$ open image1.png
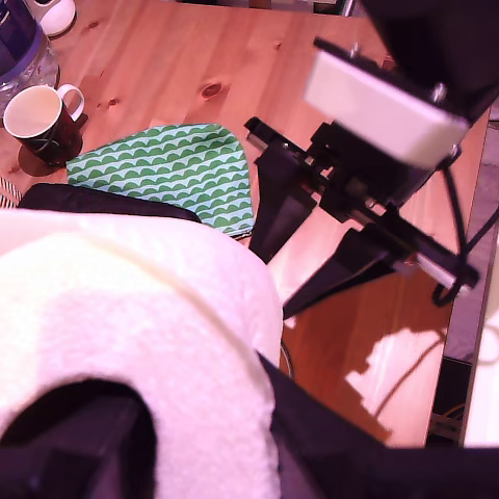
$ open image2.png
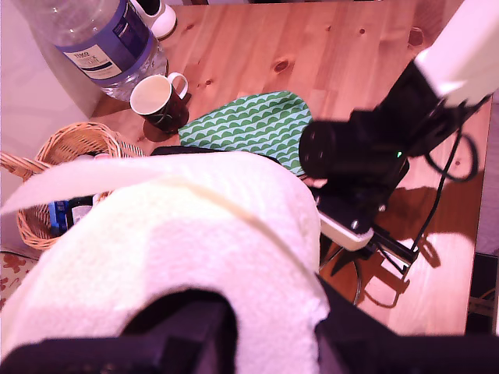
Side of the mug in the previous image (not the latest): left.
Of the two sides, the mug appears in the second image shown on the left.
